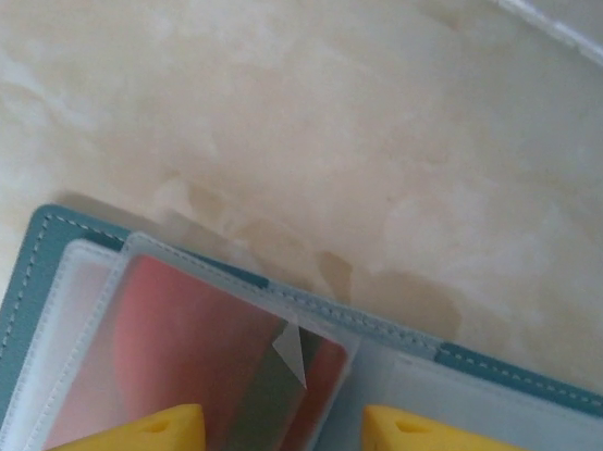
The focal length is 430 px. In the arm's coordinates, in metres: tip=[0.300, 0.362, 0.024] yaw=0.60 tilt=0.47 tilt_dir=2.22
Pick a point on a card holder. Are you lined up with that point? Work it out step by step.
Card holder: at (28, 285)
Going straight down, the gripper lands at: (284, 416)
Offset right in the picture ≈ -0.063 m
Offset up in the picture ≈ 0.031 m
Picture right, in the arm's axes = (cos(yaw), sin(yaw)) = (cos(0.60), sin(0.60)) = (0.825, 0.565)
Picture up, in the arm's axes = (-sin(yaw), cos(yaw)) = (-0.565, 0.825)
Move = offset right · picture right + offset up · picture up = -0.063 · (0.825, 0.565) + 0.031 · (-0.565, 0.825) = (-0.069, -0.010) m
Goal = tip + move = (0.300, 0.362) + (-0.069, -0.010) = (0.231, 0.352) m
Distance to move = √((-0.069)² + (-0.010)²) = 0.070 m
Lined up (within 0.02 m)? 0.070 ≥ 0.02, so no
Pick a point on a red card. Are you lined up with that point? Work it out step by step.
Red card: at (173, 338)
Going straight down, the gripper lands at: (284, 416)
Offset right in the picture ≈ -0.025 m
Offset up in the picture ≈ 0.018 m
Picture right, in the arm's axes = (cos(yaw), sin(yaw)) = (cos(0.60), sin(0.60)) = (0.825, 0.565)
Picture up, in the arm's axes = (-sin(yaw), cos(yaw)) = (-0.565, 0.825)
Move = offset right · picture right + offset up · picture up = -0.025 · (0.825, 0.565) + 0.018 · (-0.565, 0.825) = (-0.031, 0.001) m
Goal = tip + move = (0.300, 0.362) + (-0.031, 0.001) = (0.269, 0.363) m
Distance to move = √((-0.031)² + 0.001²) = 0.031 m
Lined up (within 0.02 m)? 0.031 ≥ 0.02, so no
